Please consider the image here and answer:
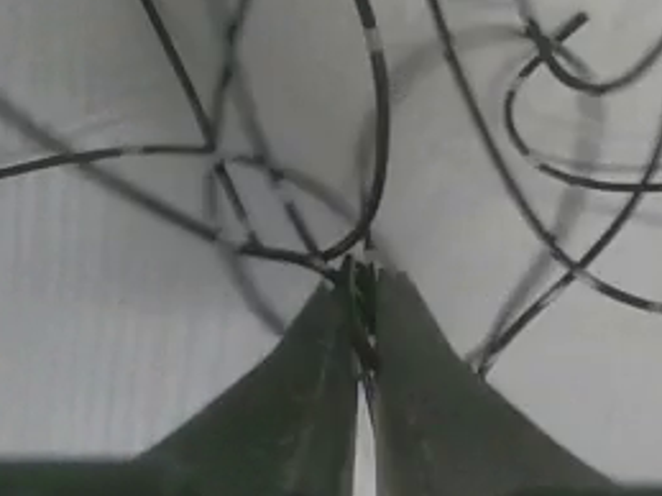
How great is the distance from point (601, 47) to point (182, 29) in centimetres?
7.6

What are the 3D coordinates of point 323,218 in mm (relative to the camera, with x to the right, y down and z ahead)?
(-1, -6, 186)

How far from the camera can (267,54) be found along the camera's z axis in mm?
172

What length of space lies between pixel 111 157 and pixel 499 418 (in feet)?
0.336

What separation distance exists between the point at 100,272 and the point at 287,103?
0.149 ft

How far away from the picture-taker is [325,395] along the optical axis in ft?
0.362

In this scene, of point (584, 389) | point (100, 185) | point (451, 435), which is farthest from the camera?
point (584, 389)

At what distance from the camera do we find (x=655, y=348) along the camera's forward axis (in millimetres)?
211

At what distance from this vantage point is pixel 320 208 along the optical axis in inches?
7.29

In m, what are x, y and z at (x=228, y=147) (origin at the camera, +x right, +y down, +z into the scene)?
(-0.017, -0.018, 0.178)

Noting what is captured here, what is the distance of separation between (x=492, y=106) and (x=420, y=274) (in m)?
0.036

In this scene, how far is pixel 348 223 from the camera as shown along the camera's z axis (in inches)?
7.38

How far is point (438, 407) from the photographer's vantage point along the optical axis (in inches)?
3.76

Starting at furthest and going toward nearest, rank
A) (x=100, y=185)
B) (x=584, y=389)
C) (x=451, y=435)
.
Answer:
(x=584, y=389)
(x=100, y=185)
(x=451, y=435)

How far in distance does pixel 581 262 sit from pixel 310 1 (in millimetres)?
76

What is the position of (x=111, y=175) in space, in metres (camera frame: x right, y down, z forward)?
(-0.038, -0.013, 0.176)

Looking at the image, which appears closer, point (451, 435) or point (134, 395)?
point (451, 435)

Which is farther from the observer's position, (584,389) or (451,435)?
(584,389)

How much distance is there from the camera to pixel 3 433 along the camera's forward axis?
19.3cm

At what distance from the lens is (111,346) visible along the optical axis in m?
0.189

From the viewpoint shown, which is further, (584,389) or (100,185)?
(584,389)

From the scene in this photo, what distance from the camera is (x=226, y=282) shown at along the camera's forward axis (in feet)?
0.617

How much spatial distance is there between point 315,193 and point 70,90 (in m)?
0.047
